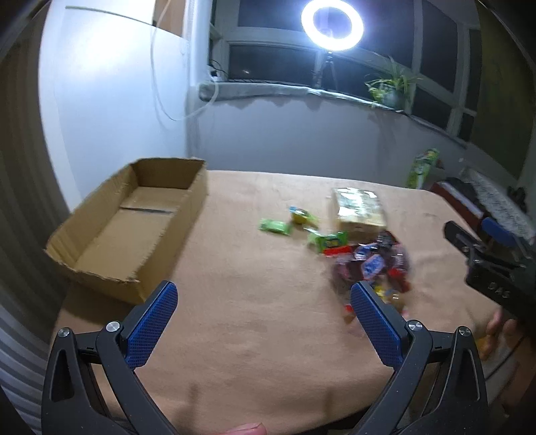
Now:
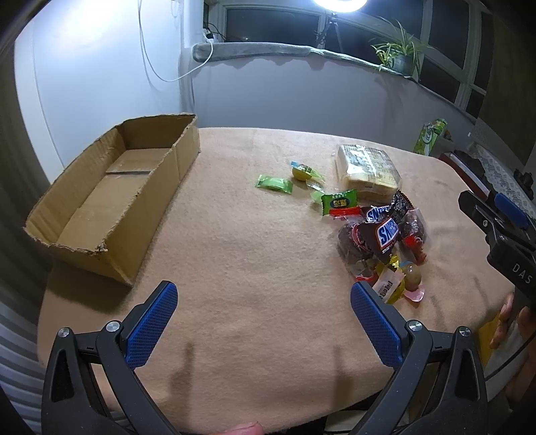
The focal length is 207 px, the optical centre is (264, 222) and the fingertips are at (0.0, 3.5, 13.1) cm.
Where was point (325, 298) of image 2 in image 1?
[319, 323]
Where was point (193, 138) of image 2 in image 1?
[203, 182]
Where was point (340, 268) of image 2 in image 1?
[332, 298]
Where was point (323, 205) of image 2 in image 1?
[317, 245]
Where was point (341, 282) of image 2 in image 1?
[333, 309]
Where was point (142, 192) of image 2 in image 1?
[166, 233]
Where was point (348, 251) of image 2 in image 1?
[338, 284]
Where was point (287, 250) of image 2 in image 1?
[286, 284]
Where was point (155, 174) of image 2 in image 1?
[175, 217]
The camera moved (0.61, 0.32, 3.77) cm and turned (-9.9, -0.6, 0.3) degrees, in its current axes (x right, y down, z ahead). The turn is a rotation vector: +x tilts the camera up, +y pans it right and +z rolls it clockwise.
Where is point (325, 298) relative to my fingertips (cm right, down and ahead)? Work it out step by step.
Match in image 1: (319, 323)
Lens distortion: too large to triangulate
Depth by eye ≈ 16.5 cm
Right of the camera ≈ 5.3 cm
Down from the camera ≈ 6.6 cm
Offset = (right, down, depth) − fingertips = (5.3, 6.6, 16.5) − (0.0, 3.5, 13.1) = (5.3, 3.1, 3.4) cm
Between the fingers? no
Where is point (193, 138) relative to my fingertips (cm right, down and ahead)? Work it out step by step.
Match in image 1: (203, 182)
Lens distortion: too large to triangulate
Depth by eye ≈ 27.0 cm
Right of the camera ≈ -10.3 cm
Down from the camera ≈ -12.2 cm
Offset = (right, down, depth) − fingertips = (-10.3, -12.2, 27.0) − (0.0, 3.5, 13.1) = (-10.3, -15.7, 13.9) cm
Between the fingers? no
